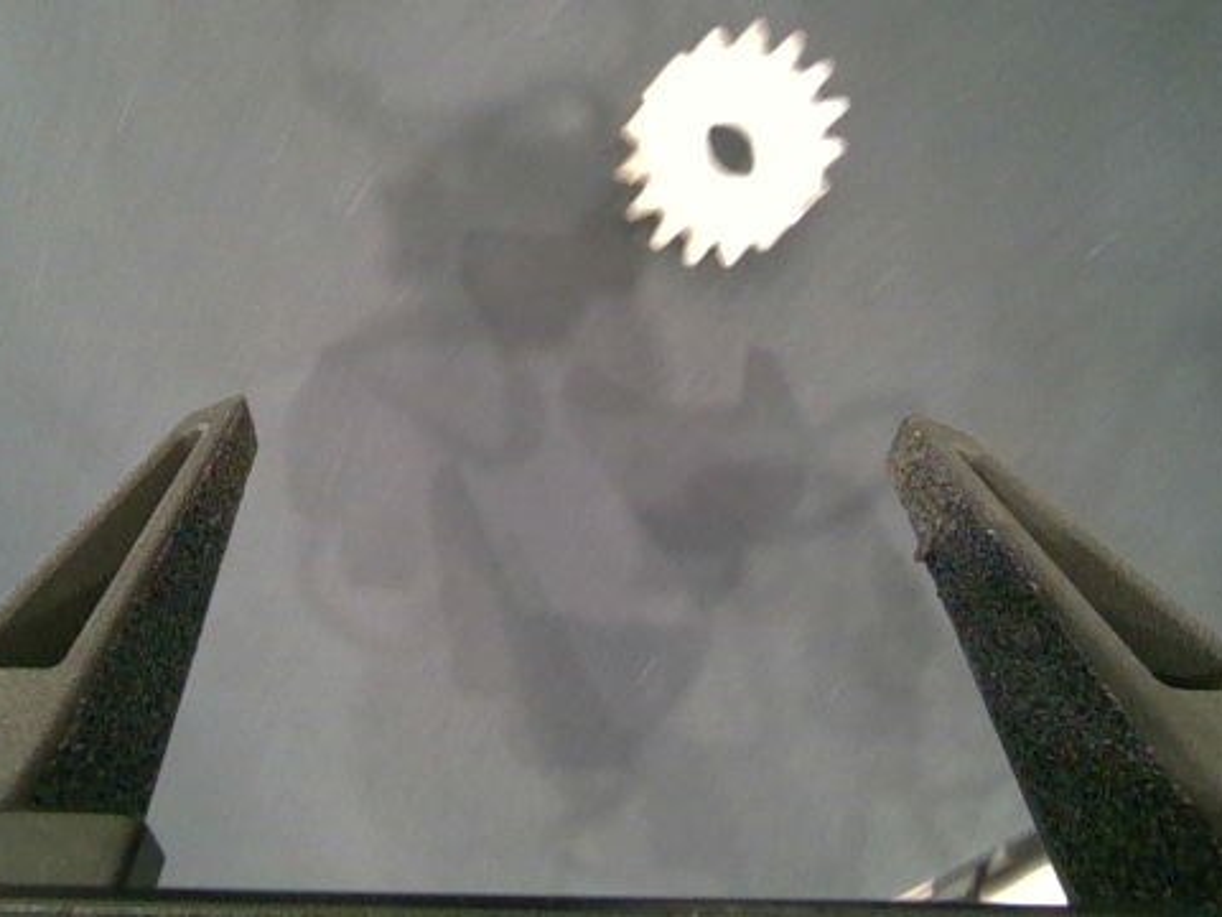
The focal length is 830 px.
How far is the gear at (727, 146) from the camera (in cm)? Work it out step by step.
Actual size ~ 4.2 cm
Opposite edges: (658, 217), (805, 69)
Apparent size = sqrt((805 - 658)**2 + (217 - 69)**2) = 209 px
Depth = focal length * actual size / apparent size = 830 * 4.2 / 209 = 16.7 cm
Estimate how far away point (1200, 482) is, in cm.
22.5
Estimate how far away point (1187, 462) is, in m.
0.22
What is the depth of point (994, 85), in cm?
19.0
